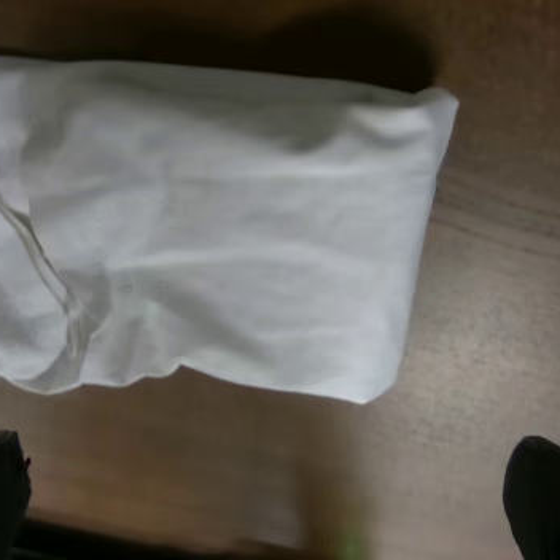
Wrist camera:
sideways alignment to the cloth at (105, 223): left by 71 millimeters
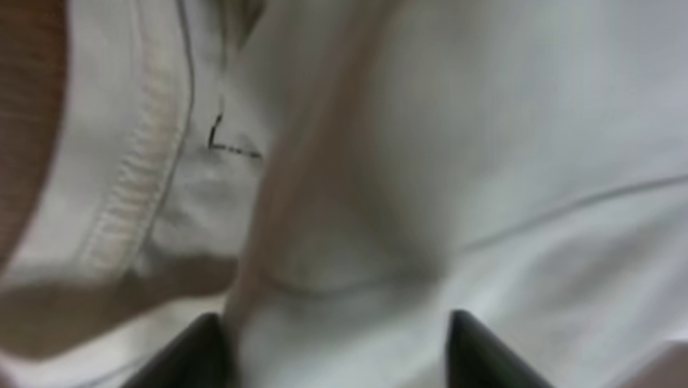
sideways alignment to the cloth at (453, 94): right by 26 millimeters
